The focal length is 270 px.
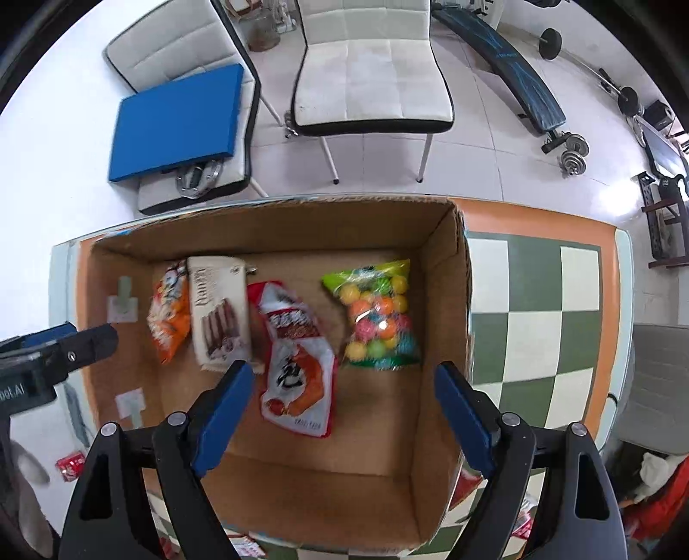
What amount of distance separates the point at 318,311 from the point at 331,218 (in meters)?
0.10

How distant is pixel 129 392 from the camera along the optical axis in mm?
219

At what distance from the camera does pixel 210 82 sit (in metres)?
0.48

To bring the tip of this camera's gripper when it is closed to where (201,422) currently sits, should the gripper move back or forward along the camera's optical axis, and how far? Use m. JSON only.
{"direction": "back", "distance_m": 0.058}

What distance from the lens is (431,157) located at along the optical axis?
0.92 meters

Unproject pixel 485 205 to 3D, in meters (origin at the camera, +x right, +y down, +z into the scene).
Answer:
(0.144, -0.087, 0.228)

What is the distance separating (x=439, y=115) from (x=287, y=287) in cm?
59.1

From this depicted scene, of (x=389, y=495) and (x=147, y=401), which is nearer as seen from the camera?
(x=389, y=495)

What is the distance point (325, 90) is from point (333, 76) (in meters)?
0.06

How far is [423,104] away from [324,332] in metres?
0.62

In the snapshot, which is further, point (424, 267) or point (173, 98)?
point (173, 98)

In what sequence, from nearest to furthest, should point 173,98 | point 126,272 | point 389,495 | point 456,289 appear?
point 456,289 < point 389,495 < point 126,272 < point 173,98

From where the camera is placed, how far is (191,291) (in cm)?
22.7

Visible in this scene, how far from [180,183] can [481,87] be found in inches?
54.52

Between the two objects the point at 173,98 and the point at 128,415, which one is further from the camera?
the point at 173,98

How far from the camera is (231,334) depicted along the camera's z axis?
225mm

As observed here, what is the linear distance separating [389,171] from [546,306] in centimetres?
86.5

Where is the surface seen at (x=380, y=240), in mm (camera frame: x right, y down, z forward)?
(32, -41, 208)

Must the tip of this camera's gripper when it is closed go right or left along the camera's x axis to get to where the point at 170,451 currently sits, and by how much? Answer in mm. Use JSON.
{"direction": "left", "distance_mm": 51}

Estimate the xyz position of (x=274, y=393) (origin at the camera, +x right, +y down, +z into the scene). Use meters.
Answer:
(-0.064, 0.098, 0.241)

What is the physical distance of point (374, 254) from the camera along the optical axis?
0.23 metres

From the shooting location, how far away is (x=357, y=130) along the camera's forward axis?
1.900 feet

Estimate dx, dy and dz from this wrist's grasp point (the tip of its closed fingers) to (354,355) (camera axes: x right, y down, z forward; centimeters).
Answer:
(1.0, 1.5, 8.7)

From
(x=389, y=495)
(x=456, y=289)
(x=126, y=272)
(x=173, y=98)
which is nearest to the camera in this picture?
(x=456, y=289)

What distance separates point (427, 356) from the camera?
20.9 cm

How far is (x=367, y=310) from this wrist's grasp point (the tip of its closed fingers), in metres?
0.09

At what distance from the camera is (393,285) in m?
0.21
